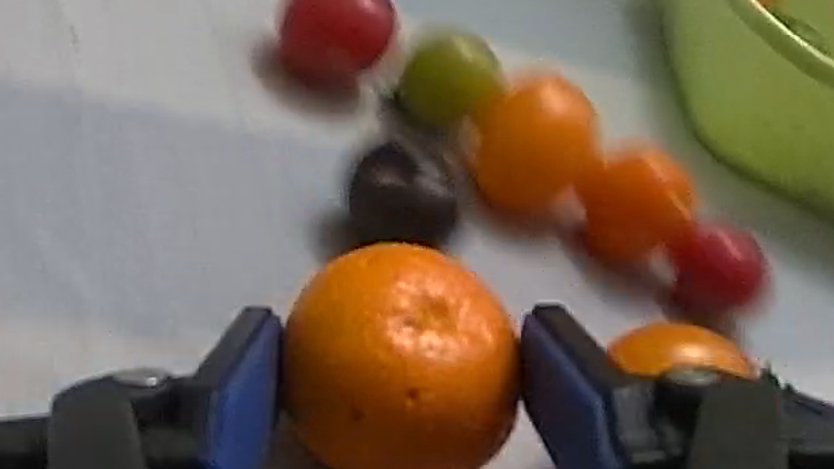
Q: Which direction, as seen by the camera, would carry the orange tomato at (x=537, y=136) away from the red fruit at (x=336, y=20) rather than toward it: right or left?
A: Right
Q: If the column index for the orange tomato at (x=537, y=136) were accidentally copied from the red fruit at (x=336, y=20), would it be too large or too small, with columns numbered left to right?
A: Too small
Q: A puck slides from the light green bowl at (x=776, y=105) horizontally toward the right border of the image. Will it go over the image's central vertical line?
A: No
